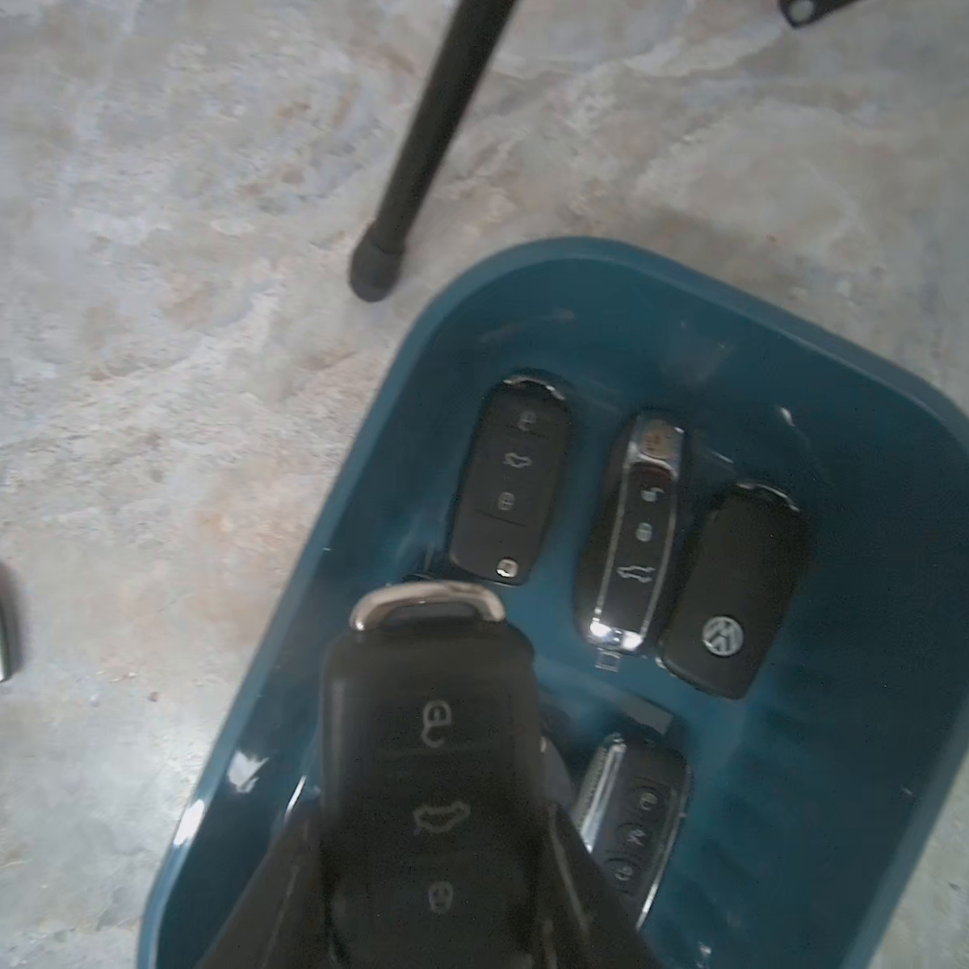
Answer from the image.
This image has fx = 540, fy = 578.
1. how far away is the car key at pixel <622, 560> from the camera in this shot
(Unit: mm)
About 182 mm from the camera.
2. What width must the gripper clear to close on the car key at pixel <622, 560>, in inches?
Something like 1.0 in.
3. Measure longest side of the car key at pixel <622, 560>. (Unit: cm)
Approximately 7.8 cm.
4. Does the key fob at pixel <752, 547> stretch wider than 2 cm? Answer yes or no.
Yes
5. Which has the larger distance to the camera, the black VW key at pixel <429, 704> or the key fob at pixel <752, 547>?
The key fob is more distant.
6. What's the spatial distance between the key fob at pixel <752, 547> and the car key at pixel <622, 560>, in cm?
It's about 4.4 cm.
